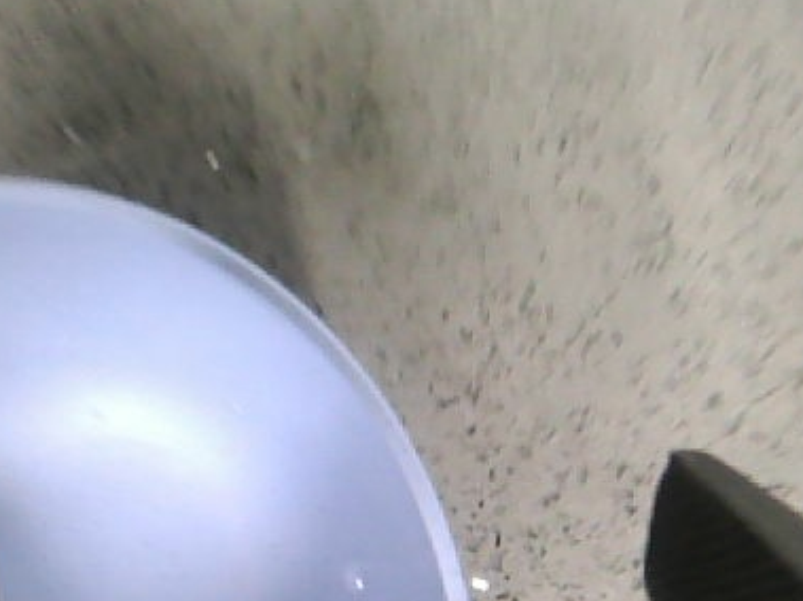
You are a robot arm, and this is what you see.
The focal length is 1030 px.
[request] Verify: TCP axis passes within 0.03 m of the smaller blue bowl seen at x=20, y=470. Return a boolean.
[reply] false
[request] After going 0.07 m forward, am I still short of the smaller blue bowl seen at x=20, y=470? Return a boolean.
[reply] true
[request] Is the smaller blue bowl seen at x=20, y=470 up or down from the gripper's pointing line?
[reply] down
